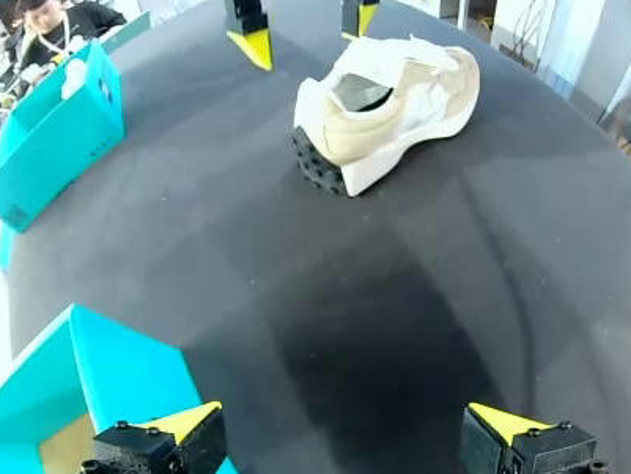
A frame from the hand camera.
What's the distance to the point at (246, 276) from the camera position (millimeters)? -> I'd say 325 mm.
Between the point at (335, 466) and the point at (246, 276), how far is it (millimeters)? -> That's roughly 197 mm.
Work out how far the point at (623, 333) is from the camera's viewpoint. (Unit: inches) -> About 9 in.
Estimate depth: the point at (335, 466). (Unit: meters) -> It's roughly 0.22 m from the lens.
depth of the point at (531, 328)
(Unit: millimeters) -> Close to 250 mm.
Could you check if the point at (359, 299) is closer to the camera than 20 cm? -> Nope.
